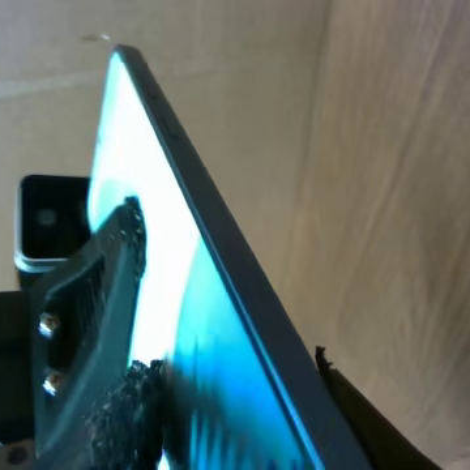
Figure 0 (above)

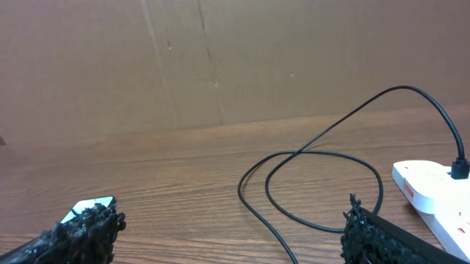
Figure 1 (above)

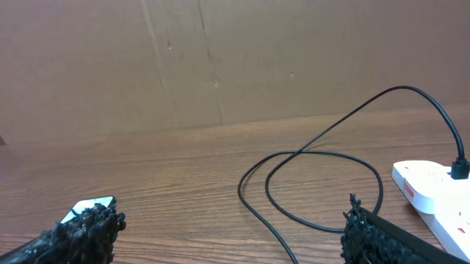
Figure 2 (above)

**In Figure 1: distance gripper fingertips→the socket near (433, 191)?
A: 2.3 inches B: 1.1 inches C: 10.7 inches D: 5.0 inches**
C

